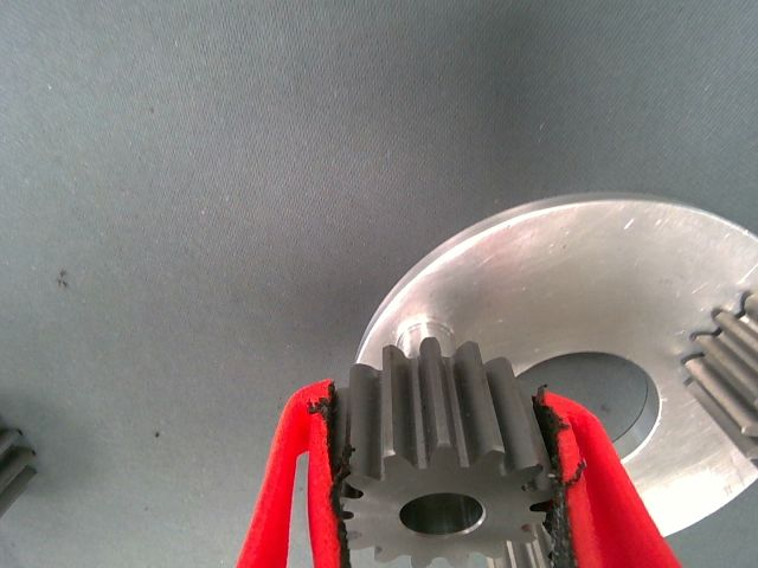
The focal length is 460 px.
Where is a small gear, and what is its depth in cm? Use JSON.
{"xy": [445, 482], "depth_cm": 7.7}
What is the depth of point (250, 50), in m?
0.103
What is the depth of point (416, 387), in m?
0.084
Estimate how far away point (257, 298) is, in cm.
13.2
